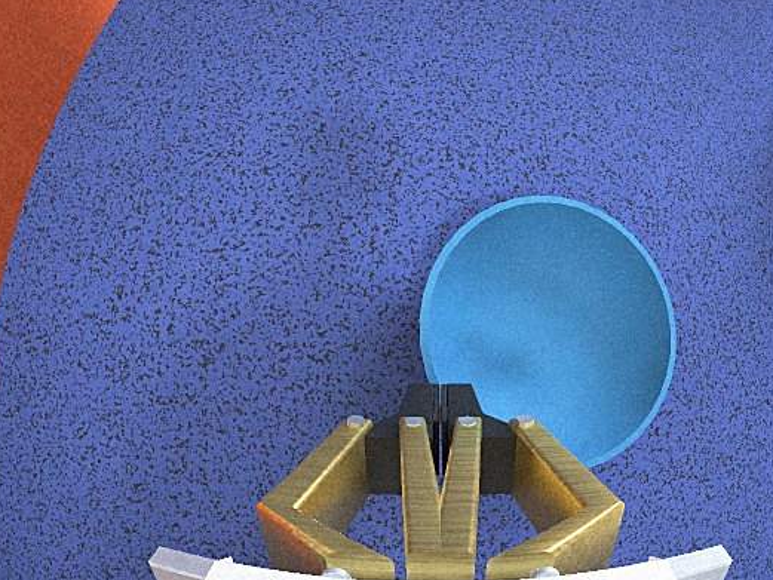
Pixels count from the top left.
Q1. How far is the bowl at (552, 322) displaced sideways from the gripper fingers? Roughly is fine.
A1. 49 mm to the right.

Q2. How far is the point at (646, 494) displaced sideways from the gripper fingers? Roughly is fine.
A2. 97 mm to the right.

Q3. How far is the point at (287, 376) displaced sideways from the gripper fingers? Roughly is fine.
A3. 61 mm to the left.

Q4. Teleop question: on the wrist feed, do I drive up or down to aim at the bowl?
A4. Up.

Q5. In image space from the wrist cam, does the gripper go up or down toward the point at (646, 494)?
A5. Down.

